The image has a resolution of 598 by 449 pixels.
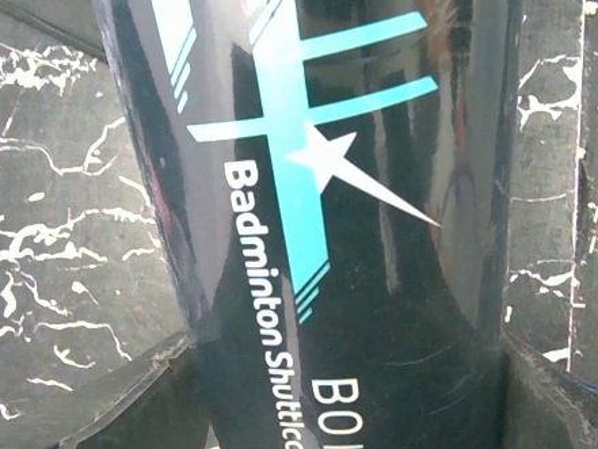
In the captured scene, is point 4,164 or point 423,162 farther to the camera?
point 4,164

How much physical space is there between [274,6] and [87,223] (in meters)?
0.292

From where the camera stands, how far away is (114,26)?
0.084m

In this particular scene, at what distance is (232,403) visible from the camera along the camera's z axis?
0.350 feet

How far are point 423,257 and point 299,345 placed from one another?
24 mm

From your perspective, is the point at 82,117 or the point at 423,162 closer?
the point at 423,162

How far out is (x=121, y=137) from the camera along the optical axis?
0.338 meters

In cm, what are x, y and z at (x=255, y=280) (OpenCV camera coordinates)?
(-0.6, 0.8, 9.0)

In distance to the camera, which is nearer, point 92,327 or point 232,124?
point 232,124

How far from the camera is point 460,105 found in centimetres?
8.1

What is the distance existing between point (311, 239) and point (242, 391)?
35 mm

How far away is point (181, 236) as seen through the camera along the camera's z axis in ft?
0.309

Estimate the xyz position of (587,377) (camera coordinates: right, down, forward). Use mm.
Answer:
(128, 68, 244)

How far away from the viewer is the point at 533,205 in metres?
0.256

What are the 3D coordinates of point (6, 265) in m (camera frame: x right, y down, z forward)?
(-0.168, 0.024, 0.356)

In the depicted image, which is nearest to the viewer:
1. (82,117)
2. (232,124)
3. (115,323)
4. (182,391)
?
(232,124)

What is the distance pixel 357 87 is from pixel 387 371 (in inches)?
1.80

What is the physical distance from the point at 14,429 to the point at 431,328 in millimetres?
63

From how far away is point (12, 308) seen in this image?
1.152 ft

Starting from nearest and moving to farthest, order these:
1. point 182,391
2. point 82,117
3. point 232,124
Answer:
1. point 232,124
2. point 182,391
3. point 82,117

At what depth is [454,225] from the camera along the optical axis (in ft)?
0.289

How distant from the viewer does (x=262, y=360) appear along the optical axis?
0.318 feet

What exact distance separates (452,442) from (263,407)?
1.41 inches
